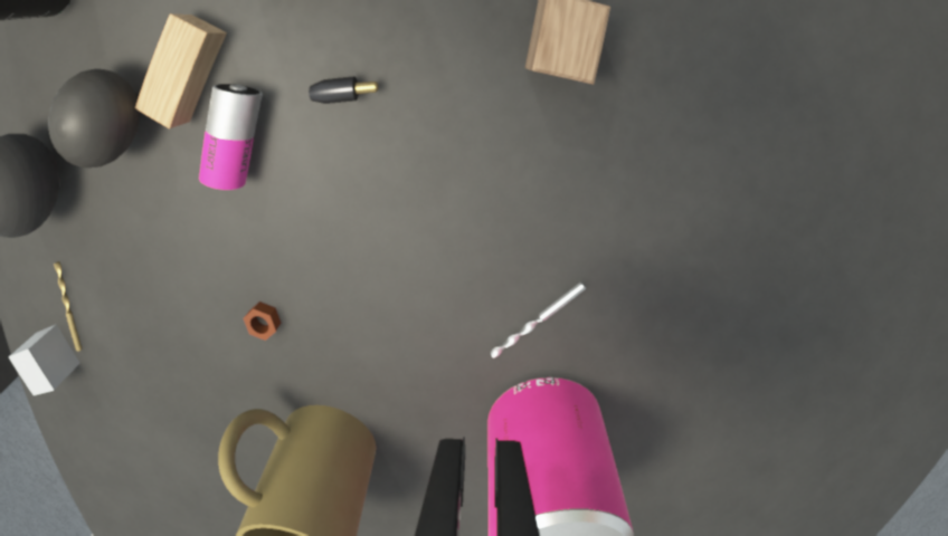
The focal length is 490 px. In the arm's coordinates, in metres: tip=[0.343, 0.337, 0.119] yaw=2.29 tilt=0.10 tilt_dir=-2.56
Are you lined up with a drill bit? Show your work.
Drill bit: pixel (541, 317)
Spot straight below the gripper: (481, 250)
Offset right in the picture ≈ 0.034 m
Offset up in the picture ≈ -0.038 m
Picture right, in the arm's axes = (cos(yaw), sin(yaw)) = (cos(2.29), sin(2.29)) = (-0.659, 0.752)
Picture up, in the arm's axes = (-sin(yaw), cos(yaw)) = (-0.752, -0.659)
Move = offset right × picture right + offset up × picture up = 0.034 × (-0.659, 0.752) + (-0.038) × (-0.752, -0.659) = (0.006, 0.051) m
Goal = tip + move = (0.343, 0.337) + (0.006, 0.051) = (0.349, 0.388) m
Length of the move = √(0.006² + 0.051²) = 0.051 m
Lined up (within 0.02 m)? 0.051 ≥ 0.02, so no
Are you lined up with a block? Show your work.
Block: pixel (568, 38)
Spot straight below the gripper: (481, 250)
Offset right in the picture ≈ 0.034 m
Offset up in the picture ≈ 0.111 m
Picture right, in the arm's axes = (cos(yaw), sin(yaw)) = (cos(2.29), sin(2.29)) = (-0.659, 0.752)
Picture up, in the arm's axes = (-sin(yaw), cos(yaw)) = (-0.752, -0.659)
Move = offset right × picture right + offset up × picture up = 0.034 × (-0.659, 0.752) + 0.111 × (-0.752, -0.659) = (-0.106, -0.048) m
Goal = tip + move = (0.343, 0.337) + (-0.106, -0.048) = (0.237, 0.289) m
Length of the move = √((-0.106)² + (-0.048)²) = 0.116 m
Lined up (within 0.02 m)? 0.116 ≥ 0.02, so no
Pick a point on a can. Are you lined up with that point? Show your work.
Can: pixel (560, 458)
Spot straight below the gripper: (481, 250)
Offset right in the picture ≈ 0.041 m
Offset up in the picture ≈ -0.081 m
Picture right, in the arm's axes = (cos(yaw), sin(yaw)) = (cos(2.29), sin(2.29)) = (-0.659, 0.752)
Picture up, in the arm's axes = (-sin(yaw), cos(yaw)) = (-0.752, -0.659)
Move = offset right × picture right + offset up × picture up = 0.041 × (-0.659, 0.752) + (-0.081) × (-0.752, -0.659) = (0.034, 0.084) m
Goal = tip + move = (0.343, 0.337) + (0.034, 0.084) = (0.377, 0.421) m
Length of the move = √(0.034² + 0.084²) = 0.091 m
Lined up (within 0.02 m)? 0.091 ≥ 0.02, so no
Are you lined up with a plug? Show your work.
Plug: pixel (340, 89)
Spot straight below the gripper: (481, 250)
Offset right in the picture ≈ -0.068 m
Offset up in the picture ≈ 0.088 m
Picture right, in the arm's axes = (cos(yaw), sin(yaw)) = (cos(2.29), sin(2.29)) = (-0.659, 0.752)
Picture up, in the arm's axes = (-sin(yaw), cos(yaw)) = (-0.752, -0.659)
Move = offset right × picture right + offset up × picture up = -0.068 × (-0.659, 0.752) + 0.088 × (-0.752, -0.659) = (-0.021, -0.109) m
Goal = tip + move = (0.343, 0.337) + (-0.021, -0.109) = (0.322, 0.228) m
Length of the move = √((-0.021)² + (-0.109)²) = 0.111 m
Lined up (within 0.02 m)? 0.111 ≥ 0.02, so no
